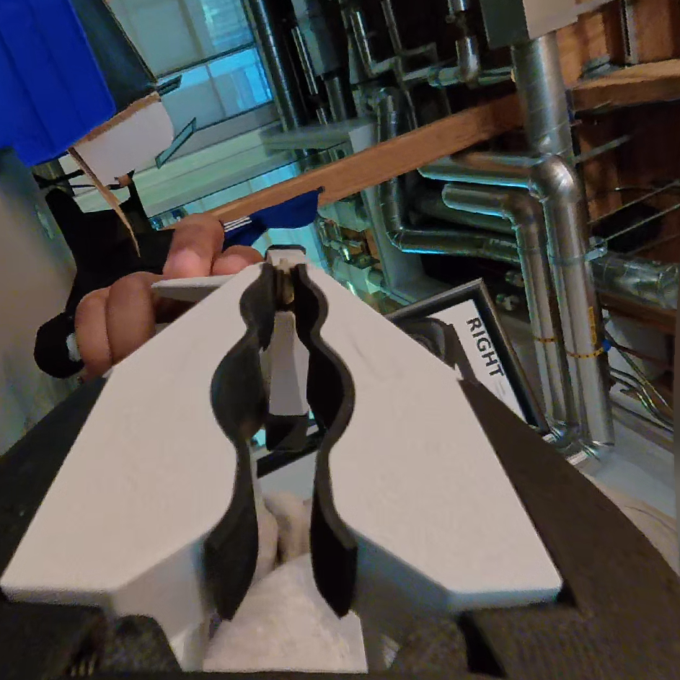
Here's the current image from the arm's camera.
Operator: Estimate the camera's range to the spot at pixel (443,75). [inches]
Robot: 126.8 inches
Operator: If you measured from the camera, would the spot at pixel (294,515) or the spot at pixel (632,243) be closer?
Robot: the spot at pixel (294,515)
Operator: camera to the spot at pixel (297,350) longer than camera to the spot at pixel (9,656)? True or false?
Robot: true
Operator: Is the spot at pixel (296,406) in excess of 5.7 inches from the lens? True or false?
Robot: true
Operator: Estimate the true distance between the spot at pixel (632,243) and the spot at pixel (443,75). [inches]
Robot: 54.4 inches
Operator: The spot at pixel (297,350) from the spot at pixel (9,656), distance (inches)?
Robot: 4.9 inches
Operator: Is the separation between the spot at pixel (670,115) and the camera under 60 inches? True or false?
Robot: false
